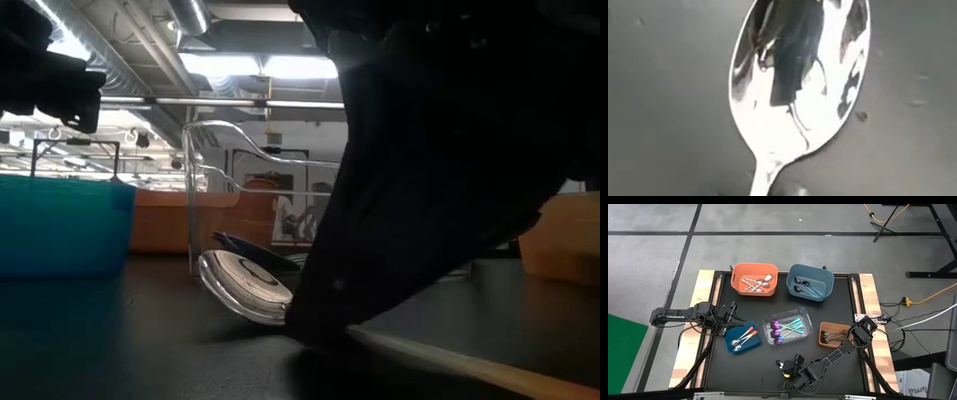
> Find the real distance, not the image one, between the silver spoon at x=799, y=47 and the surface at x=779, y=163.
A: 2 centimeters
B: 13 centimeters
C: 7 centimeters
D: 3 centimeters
D
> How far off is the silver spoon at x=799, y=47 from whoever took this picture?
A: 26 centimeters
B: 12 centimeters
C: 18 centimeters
B
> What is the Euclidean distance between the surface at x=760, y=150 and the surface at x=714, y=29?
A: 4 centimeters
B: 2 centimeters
A
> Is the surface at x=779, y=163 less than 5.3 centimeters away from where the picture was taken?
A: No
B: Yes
A
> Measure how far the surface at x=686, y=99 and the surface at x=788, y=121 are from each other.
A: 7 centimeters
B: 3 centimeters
B
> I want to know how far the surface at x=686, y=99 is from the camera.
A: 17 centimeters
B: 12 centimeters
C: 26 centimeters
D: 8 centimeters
B
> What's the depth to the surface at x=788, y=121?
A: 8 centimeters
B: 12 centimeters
B
